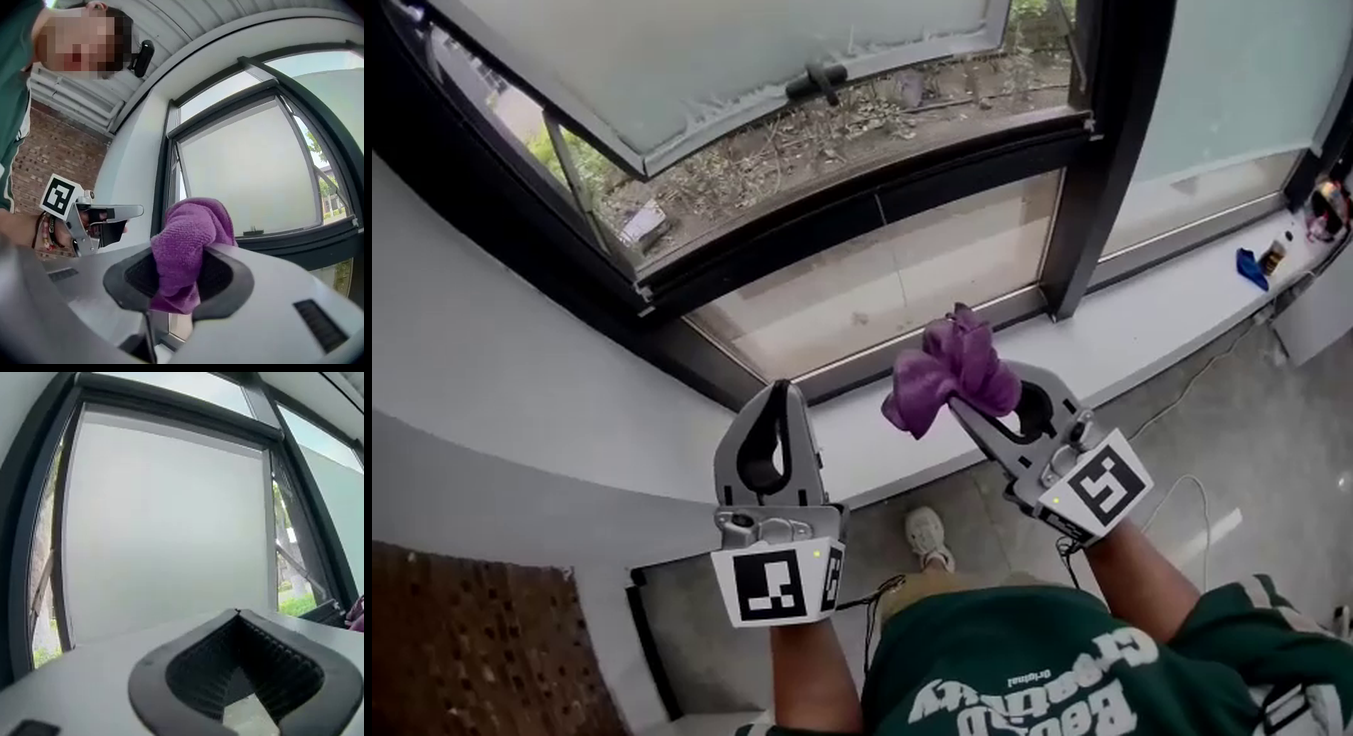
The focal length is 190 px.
Input: What is the true 3D distance from point <186, 540> to point <262, 433> (inches)? Digits only.
Output: 21.0
Input: How far back from the lens is point <291, 375> (inches)? Digits only.
Output: 33.5
Input: Work out how far point <362, 395> is from the camera's viewpoint. [inches] Digits only.
Output: 40.5
Input: Which one is deeper in the image, point <186, 540> or point <86, 585>?
Output: point <186, 540>
Input: How far off is point <262, 433> from whoever took this picture (inches)? Digits only.
Output: 25.0
Input: How far away does point <94, 490> sit from the point where this was shot (inches)? Digits only.
Output: 22.5
Input: Depth estimate for point <135, 385>, please. [inches] Digits only.
Output: 18.7
